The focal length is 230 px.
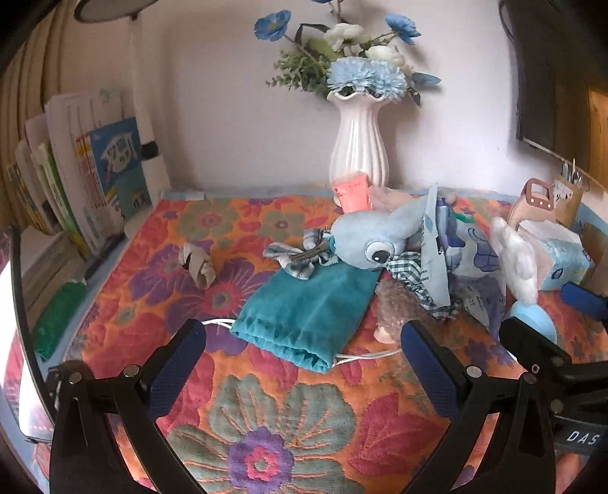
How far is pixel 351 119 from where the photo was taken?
267 mm

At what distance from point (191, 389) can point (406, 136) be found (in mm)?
490

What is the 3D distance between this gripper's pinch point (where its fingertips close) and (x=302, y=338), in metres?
0.02

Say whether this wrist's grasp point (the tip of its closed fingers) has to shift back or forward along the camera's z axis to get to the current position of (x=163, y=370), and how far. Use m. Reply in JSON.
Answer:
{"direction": "back", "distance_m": 0.067}

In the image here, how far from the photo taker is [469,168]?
397 millimetres

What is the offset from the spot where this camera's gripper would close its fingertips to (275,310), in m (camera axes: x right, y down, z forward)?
(-0.019, 0.007, 0.037)

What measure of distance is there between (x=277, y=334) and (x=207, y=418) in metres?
0.08

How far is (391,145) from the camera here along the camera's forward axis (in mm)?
387

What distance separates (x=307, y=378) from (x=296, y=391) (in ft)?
0.04

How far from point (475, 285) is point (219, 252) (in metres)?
0.26

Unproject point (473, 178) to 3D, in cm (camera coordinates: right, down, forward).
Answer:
(39.5, -17.4, 40.8)

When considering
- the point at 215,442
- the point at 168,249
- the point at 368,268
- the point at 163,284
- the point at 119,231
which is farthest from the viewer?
the point at 119,231

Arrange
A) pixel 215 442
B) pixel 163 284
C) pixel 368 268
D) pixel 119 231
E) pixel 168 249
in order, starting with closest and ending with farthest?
pixel 215 442, pixel 368 268, pixel 163 284, pixel 168 249, pixel 119 231

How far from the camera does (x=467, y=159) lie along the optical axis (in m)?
0.39

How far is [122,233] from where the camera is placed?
1.108 feet

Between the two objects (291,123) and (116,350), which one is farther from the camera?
(291,123)

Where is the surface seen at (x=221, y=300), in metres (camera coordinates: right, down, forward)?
(-0.073, 0.043, 0.204)

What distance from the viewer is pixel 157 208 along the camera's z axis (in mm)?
333

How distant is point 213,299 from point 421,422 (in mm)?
197

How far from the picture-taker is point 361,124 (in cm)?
26.5

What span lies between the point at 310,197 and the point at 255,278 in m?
0.19

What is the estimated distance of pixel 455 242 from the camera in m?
0.13

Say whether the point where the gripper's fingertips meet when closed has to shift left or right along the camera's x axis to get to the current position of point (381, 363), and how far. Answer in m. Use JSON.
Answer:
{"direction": "right", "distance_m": 0.057}

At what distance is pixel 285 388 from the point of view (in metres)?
0.14

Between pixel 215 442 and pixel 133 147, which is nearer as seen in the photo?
pixel 215 442

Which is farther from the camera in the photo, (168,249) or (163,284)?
(168,249)

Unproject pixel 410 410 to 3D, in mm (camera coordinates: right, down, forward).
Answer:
(70, 100, 113)
